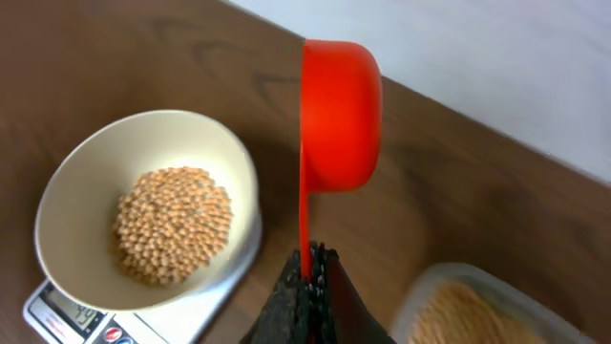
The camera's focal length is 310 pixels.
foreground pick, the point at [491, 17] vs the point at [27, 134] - The point at [491, 17]
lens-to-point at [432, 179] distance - 14.4 inches
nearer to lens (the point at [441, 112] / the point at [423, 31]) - The point at [423, 31]
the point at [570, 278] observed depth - 12.6 inches
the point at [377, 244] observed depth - 13.1 inches
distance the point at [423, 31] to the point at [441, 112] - 4.4 inches
